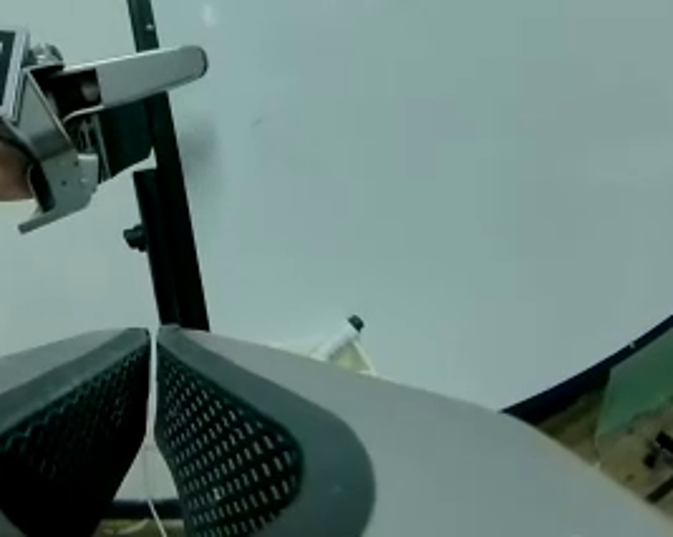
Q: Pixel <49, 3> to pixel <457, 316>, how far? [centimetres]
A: 104.9 centimetres
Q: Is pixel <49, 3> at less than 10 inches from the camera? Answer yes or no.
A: no
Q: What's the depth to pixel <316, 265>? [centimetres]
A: 33.5 centimetres
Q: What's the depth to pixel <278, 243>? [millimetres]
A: 319 millimetres
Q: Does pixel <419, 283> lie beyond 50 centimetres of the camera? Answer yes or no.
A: no
